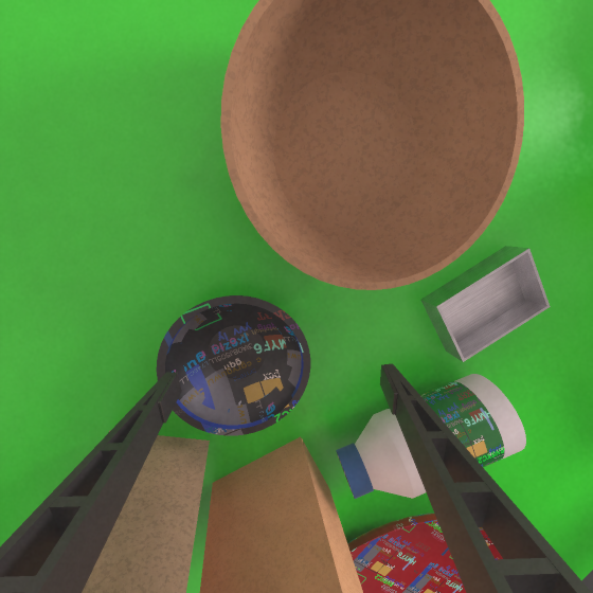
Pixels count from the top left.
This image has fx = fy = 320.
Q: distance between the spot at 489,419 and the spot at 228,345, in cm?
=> About 16.6 centimeters.
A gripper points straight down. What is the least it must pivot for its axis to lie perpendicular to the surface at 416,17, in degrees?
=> About 69 deg.
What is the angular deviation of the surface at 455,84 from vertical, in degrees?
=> About 27 deg.
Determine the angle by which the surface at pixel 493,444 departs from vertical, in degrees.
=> About 83 deg.
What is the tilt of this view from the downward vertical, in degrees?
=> About 16 deg.
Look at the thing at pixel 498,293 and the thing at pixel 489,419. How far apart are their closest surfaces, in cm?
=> About 1.3 centimeters.
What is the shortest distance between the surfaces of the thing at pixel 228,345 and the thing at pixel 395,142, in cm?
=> About 2.8 centimeters.
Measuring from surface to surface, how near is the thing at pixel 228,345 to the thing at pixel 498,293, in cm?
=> About 8.6 centimeters.
